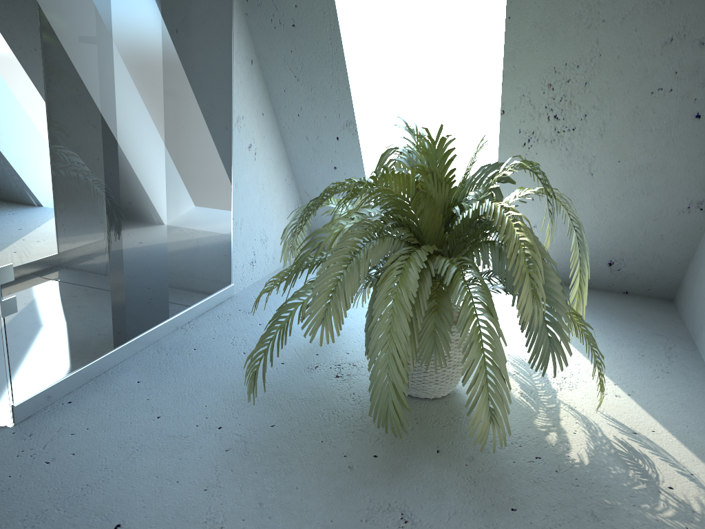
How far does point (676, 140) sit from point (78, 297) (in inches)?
90.4

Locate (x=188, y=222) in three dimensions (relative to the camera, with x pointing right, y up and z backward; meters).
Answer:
(-0.65, 0.17, -2.42)

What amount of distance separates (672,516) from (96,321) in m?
1.76

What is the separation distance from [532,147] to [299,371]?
4.67 ft

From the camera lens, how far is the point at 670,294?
3153mm

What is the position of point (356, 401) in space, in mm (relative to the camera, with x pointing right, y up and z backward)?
(14, -444, -1974)

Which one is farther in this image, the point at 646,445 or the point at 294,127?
the point at 294,127

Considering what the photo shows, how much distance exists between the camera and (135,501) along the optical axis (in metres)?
1.46

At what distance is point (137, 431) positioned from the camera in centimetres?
174

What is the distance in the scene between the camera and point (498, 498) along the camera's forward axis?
1548mm

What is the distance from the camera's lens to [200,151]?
242 cm

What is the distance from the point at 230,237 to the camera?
9.05 ft

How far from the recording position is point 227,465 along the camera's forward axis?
5.28 ft

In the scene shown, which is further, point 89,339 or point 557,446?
point 89,339

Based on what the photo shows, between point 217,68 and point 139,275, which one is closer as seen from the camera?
point 139,275

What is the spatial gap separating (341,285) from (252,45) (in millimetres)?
1505

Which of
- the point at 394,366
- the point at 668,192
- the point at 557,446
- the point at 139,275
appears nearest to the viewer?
the point at 394,366

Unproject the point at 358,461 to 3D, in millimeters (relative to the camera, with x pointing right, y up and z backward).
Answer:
(16, -537, -1661)

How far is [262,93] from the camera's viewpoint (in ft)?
9.32

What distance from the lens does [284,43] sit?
2643 mm

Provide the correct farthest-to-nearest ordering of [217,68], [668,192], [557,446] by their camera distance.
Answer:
1. [668,192]
2. [217,68]
3. [557,446]

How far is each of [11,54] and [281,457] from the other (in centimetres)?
126

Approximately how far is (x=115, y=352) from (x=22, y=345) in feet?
1.33
